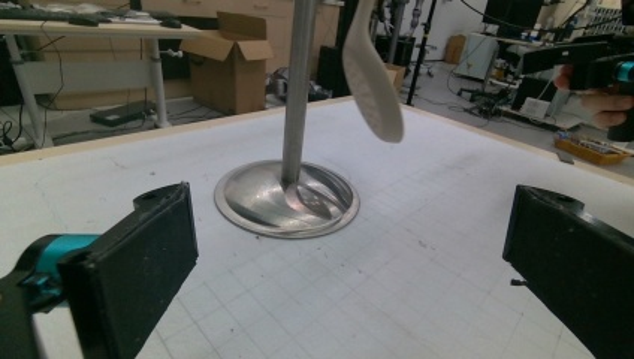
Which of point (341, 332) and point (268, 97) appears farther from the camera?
point (268, 97)

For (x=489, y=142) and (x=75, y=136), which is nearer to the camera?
(x=489, y=142)

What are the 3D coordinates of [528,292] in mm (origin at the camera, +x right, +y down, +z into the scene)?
(169, 90, 257)

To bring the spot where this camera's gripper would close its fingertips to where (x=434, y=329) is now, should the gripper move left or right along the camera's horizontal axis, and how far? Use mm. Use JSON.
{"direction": "right", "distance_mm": 69}

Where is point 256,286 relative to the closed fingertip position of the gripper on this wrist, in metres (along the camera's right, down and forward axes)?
(-0.053, 0.069, 0.118)

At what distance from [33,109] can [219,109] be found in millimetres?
1125

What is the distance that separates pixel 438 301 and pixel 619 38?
0.324 meters

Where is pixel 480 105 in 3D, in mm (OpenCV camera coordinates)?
(1686, -765, 3335)

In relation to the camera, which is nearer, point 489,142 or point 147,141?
point 147,141

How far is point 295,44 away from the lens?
269 millimetres

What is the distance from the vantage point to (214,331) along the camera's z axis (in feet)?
0.649

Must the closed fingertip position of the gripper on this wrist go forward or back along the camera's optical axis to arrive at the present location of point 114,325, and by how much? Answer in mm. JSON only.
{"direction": "back", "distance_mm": 56}

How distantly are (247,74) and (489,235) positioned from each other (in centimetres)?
219.7

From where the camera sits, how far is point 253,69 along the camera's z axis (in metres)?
2.279

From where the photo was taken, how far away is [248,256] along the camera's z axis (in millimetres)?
258

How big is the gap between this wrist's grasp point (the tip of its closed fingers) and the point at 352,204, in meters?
0.224

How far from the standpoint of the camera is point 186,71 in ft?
8.178

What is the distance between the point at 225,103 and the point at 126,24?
3.286 feet

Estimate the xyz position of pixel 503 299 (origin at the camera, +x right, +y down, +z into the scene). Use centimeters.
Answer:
(14.3, 9.2, 24.7)

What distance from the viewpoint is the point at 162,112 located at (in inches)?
75.44

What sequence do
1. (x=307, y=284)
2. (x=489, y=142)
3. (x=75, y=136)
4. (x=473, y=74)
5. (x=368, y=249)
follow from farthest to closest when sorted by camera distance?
(x=473, y=74) > (x=75, y=136) > (x=489, y=142) > (x=368, y=249) > (x=307, y=284)

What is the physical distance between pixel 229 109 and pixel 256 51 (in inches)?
18.01

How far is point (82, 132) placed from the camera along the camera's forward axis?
1.830 meters

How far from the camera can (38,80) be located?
150.6 centimetres

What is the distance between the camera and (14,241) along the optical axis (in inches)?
9.59

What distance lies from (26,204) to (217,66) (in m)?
2.187

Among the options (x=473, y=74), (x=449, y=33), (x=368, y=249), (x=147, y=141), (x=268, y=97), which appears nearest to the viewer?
(x=368, y=249)
